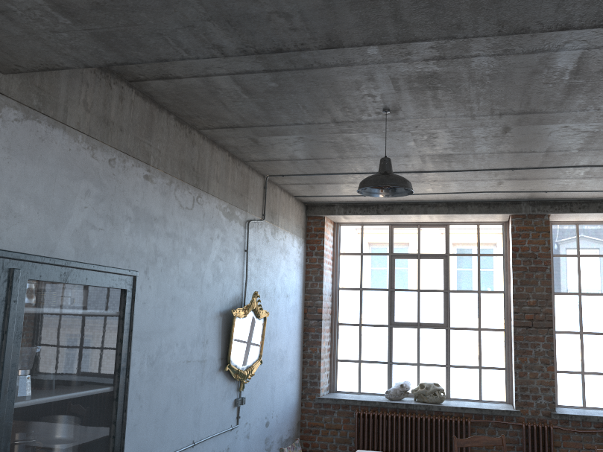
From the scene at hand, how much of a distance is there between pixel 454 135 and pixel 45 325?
4513mm

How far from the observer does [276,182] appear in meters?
9.26

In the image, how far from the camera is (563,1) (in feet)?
9.37

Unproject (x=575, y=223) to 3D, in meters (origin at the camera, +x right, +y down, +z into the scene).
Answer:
(4.37, -0.04, 10.55)

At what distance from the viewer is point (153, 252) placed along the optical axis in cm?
582

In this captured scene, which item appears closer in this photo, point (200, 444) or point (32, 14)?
point (32, 14)

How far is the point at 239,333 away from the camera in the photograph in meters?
7.66

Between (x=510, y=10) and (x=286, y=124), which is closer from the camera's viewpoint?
(x=510, y=10)

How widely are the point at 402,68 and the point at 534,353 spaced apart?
6.28 m

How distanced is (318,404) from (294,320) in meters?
1.42

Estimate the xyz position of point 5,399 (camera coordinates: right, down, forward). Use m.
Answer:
(-1.40, 0.82, 3.16)

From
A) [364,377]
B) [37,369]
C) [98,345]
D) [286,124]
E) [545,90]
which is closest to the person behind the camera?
[37,369]

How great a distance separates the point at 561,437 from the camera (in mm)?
9496

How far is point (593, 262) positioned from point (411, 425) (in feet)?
12.6

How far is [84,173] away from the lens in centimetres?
481

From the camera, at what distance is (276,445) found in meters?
9.30

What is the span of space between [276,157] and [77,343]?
14.4 feet

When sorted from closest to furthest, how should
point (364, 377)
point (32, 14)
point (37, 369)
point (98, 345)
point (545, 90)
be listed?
point (32, 14) → point (37, 369) → point (98, 345) → point (545, 90) → point (364, 377)

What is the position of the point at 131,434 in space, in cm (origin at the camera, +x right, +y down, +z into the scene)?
(-139, 171, 547)

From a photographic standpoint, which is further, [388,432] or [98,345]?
[388,432]

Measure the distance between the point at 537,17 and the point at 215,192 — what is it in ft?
15.3

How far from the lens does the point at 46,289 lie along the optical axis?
3.51 m

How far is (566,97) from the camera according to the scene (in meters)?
5.42
